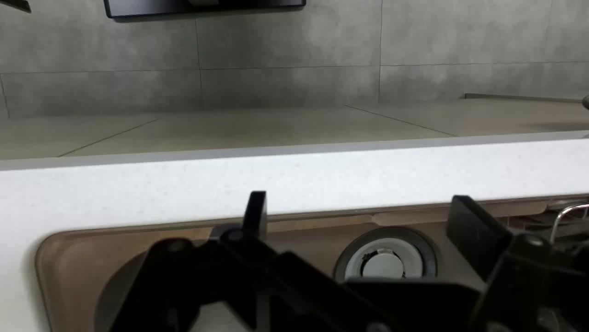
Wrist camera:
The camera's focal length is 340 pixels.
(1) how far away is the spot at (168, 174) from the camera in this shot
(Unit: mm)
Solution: Approx. 286 millimetres
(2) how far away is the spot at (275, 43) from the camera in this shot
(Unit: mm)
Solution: Approx. 1092 millimetres
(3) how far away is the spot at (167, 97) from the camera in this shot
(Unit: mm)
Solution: Approx. 1103 millimetres
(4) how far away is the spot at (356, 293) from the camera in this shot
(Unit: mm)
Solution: Approx. 83 millimetres
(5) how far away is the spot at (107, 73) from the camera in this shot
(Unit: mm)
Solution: Approx. 1070 millimetres
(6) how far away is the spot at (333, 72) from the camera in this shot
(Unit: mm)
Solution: Approx. 1131 millimetres
